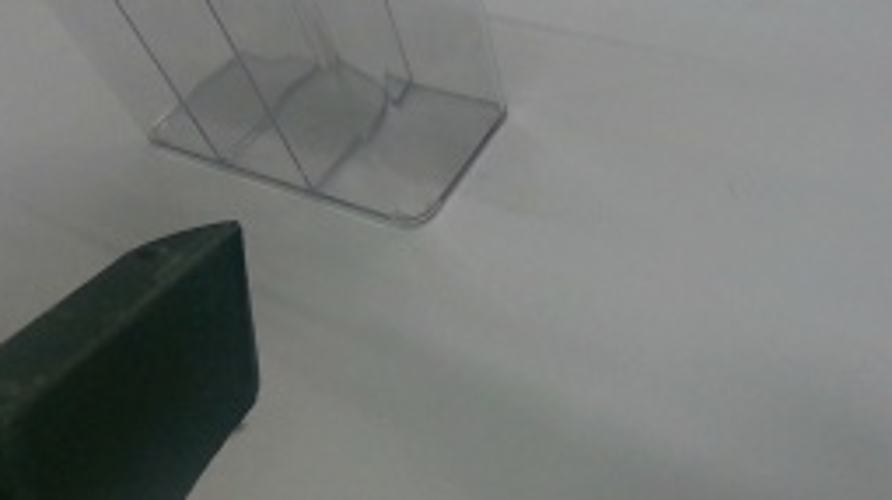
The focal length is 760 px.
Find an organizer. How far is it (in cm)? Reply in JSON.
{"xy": [278, 29], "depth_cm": 18.6}
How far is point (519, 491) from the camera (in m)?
0.174
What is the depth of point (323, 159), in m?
0.228
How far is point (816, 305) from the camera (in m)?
0.194
